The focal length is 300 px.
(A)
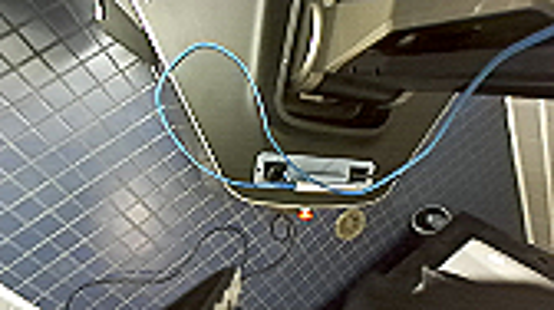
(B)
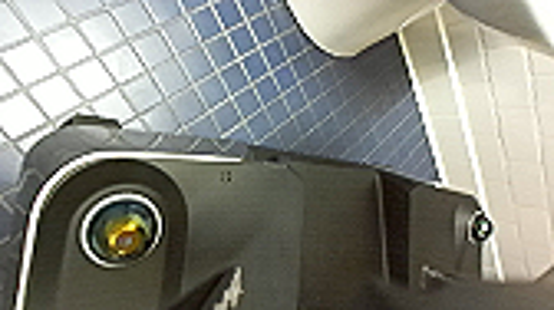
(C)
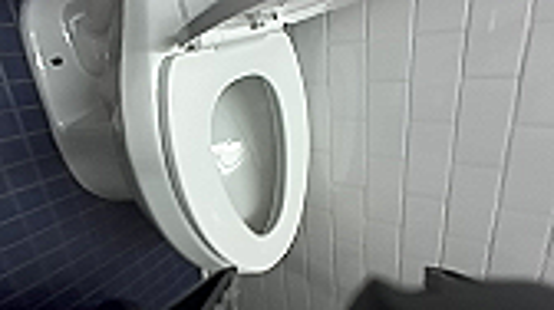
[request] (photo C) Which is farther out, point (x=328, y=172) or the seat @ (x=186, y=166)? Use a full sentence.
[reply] Comparing how far point (x=328, y=172) and the seat @ (x=186, y=166) are from the camera, the farther is point (x=328, y=172).
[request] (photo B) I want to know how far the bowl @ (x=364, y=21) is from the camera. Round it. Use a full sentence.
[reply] The camera is separated from the bowl @ (x=364, y=21) by 22 inches.
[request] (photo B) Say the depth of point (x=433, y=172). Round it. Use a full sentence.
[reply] The camera is separated from point (x=433, y=172) by 38 inches.
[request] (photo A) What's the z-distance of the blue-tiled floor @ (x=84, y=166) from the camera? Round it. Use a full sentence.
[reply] The scene depth at the blue-tiled floor @ (x=84, y=166) is 25 inches.
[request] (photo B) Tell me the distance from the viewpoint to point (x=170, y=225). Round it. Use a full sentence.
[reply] Point (x=170, y=225) appears at a camera distance of 9 inches.
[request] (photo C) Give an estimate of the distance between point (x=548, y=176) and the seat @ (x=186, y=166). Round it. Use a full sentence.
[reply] The real-world distance between point (x=548, y=176) and the seat @ (x=186, y=166) is approximately 22 inches.
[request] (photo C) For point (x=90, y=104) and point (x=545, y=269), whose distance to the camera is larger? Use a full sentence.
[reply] Given point (x=90, y=104) and point (x=545, y=269), the farther one from the lens is point (x=90, y=104).
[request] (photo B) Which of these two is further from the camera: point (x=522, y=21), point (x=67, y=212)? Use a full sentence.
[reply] Checking point (x=522, y=21) against point (x=67, y=212), the farther from the camera turns out to be point (x=522, y=21).
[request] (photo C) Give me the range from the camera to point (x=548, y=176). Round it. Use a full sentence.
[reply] The camera sees point (x=548, y=176) at a depth of 18 inches.
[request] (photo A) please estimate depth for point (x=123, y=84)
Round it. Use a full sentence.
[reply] The camera's distance to point (x=123, y=84) comes out to 25 inches.
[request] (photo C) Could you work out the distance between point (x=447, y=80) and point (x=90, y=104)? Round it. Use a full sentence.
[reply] The estimated distance from point (x=90, y=104) to point (x=447, y=80) is 29 inches.
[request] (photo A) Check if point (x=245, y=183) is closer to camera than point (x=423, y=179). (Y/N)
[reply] Y
